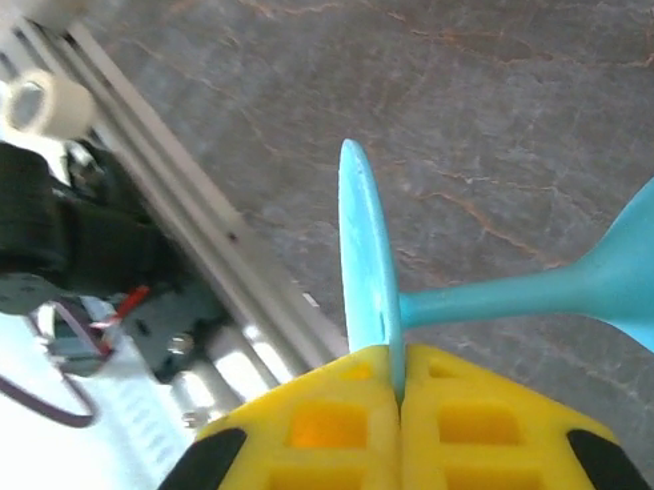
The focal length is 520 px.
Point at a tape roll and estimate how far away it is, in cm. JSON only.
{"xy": [48, 107], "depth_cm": 42.5}
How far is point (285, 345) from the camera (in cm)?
33.0
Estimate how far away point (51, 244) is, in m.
0.288
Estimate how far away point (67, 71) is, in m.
0.486
